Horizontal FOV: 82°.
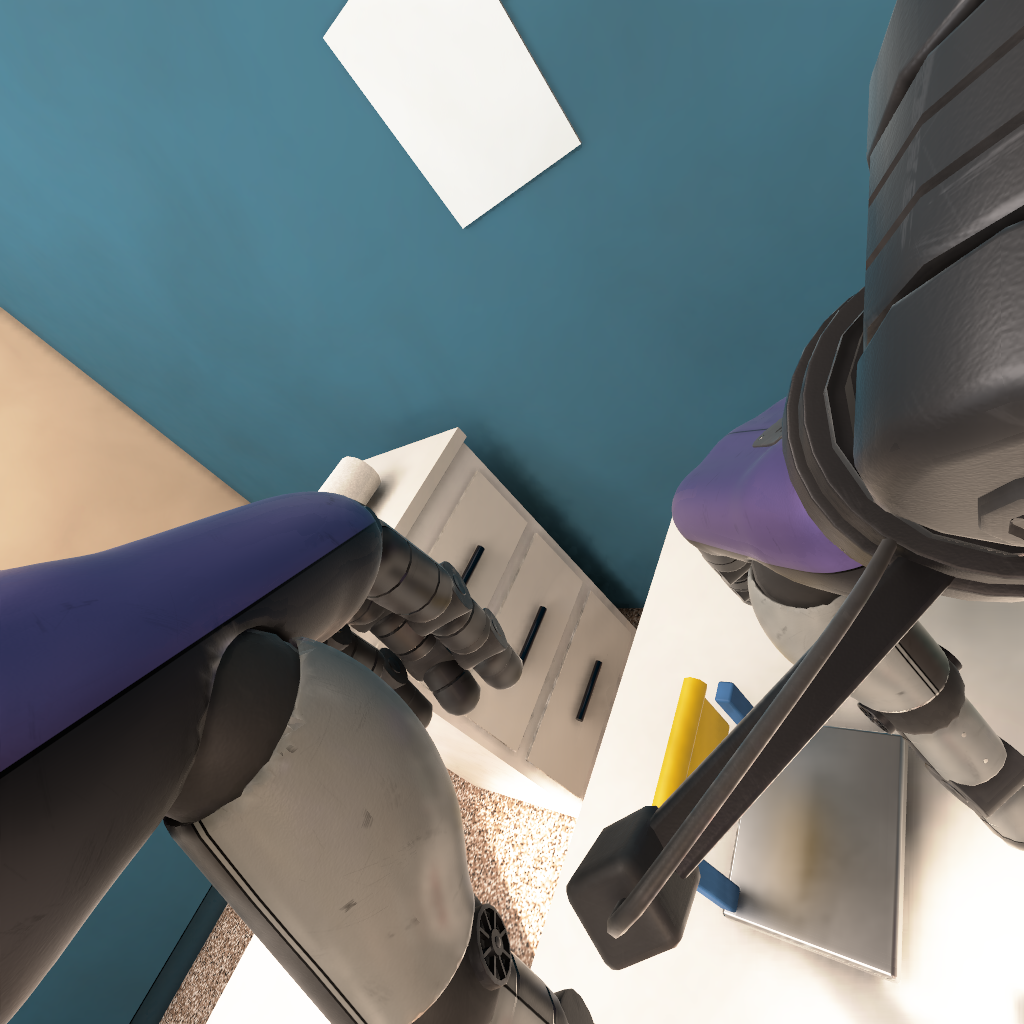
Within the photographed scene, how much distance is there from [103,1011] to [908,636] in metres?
2.63

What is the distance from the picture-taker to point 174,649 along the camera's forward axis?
103mm

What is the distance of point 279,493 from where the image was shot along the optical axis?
2.23m

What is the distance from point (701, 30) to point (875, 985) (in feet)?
2.97

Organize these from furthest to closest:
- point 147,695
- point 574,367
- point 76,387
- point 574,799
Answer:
point 76,387
point 574,799
point 574,367
point 147,695

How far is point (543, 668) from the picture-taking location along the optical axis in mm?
1393

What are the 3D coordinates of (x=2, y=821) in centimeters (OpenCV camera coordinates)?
(-6.2, 3.8, 7.1)

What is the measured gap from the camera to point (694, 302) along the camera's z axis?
3.122 feet

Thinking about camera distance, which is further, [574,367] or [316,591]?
[574,367]

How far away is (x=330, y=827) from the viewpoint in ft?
0.37

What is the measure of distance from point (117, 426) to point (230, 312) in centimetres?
100.2

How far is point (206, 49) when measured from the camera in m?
0.94

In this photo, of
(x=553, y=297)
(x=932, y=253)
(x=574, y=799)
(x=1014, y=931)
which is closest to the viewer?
(x=932, y=253)

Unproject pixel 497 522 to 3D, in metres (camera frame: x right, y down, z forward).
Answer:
(-0.033, 0.024, 1.345)

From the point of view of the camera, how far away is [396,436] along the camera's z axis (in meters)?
1.60

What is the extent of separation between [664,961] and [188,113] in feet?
4.58

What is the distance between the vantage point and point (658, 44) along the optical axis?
70.8 cm

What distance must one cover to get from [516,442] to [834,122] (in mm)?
864

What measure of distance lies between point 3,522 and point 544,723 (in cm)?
183.4

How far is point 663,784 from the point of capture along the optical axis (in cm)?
35.0

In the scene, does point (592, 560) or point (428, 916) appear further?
point (592, 560)

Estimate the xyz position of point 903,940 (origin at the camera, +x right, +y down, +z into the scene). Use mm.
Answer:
(229, 250, 341)

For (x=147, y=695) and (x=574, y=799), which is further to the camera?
(x=574, y=799)
